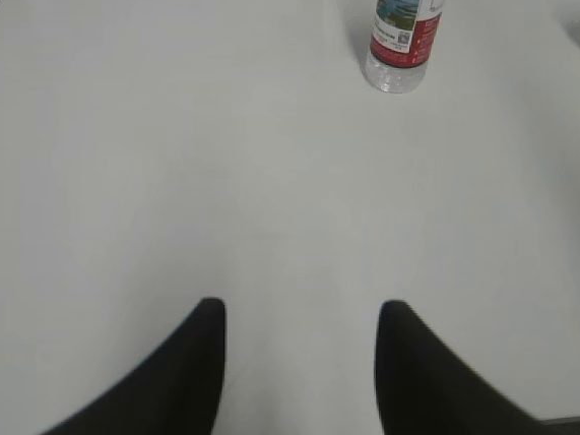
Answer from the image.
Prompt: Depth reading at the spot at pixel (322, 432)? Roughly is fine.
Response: Approx. 0.31 metres

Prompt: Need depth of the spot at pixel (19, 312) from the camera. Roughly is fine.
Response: Approx. 0.36 metres

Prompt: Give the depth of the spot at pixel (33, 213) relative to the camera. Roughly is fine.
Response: Approx. 0.41 metres

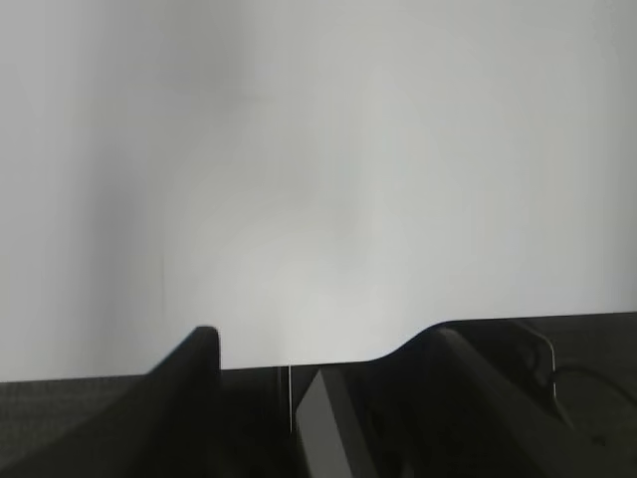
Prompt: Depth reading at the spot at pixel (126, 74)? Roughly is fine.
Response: Approx. 0.32 metres

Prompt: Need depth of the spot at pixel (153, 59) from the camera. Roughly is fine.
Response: Approx. 0.32 metres

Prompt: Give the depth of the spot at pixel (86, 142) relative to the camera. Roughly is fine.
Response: Approx. 0.32 metres

